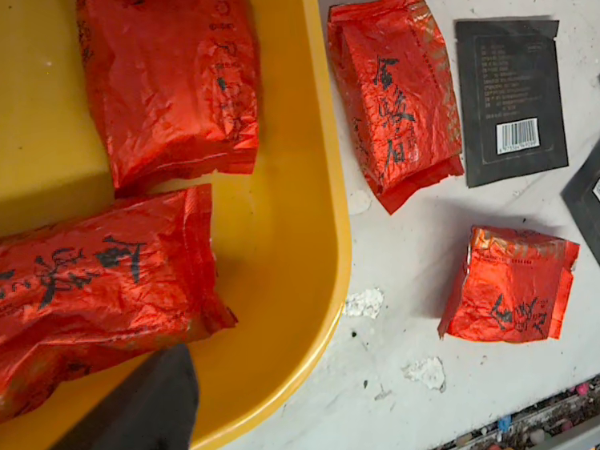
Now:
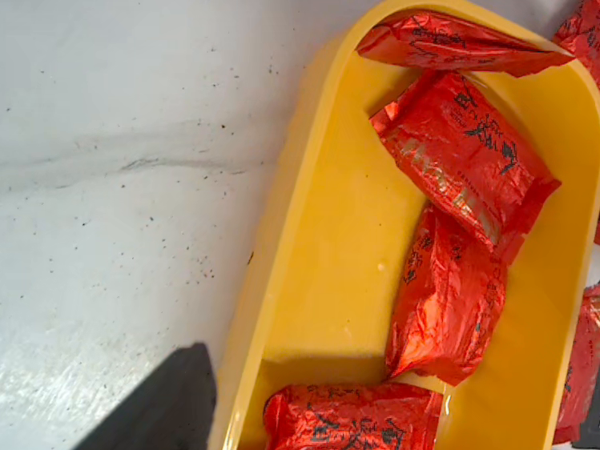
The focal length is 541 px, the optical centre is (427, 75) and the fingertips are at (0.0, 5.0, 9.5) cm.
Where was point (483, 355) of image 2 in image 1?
[257, 118]
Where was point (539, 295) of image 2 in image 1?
[279, 5]
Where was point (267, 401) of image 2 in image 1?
out of view
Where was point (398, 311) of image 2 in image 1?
[95, 107]
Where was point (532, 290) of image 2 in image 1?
[272, 4]
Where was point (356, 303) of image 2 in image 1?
[23, 121]
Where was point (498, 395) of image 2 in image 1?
[291, 155]
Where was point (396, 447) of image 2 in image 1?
[133, 267]
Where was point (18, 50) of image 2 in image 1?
out of view
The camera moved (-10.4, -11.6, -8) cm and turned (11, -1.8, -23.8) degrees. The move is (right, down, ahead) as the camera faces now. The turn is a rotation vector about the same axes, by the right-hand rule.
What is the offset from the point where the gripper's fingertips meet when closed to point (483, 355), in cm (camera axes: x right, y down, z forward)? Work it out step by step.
Match in image 1: (257, 118)
Lens distortion: small
With the camera's turn undone = (257, 118) rotated by (-11, 1.8, 23.8) degrees = (247, 150)
Disparity in x = 247 - 483 = -236 px
Pixels from centre = 247 - 427 = -180 px
Depth = (focal length * move right - pixels from centre * move ahead) / disparity = (541 * (-10.4) - (-180) * (-8)) / (-236) = (-5626.4 - 1440) / (-236) = -7066.4 / (-236) = 29.9 cm
Right of the camera: about 3.1 cm
Down from the camera: about 14.6 cm
Offset = (right, down, depth) - fingertips = (3.1, 14.6, 29.9) - (0.0, 5.0, 9.5) = (3.1, 9.6, 20.4) cm
Is that point where the fingertips would close? no
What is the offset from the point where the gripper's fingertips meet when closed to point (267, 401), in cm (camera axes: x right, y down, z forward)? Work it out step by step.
Match in image 1: out of view, so can't triangulate
Depth: about 23.9 cm
Right of the camera: about -7.1 cm
Down from the camera: about 13.5 cm
Offset = (right, down, depth) - fingertips = (-7.1, 13.5, 23.9) - (0.0, 5.0, 9.5) = (-7.1, 8.5, 14.4) cm
Is that point where the fingertips would close? no
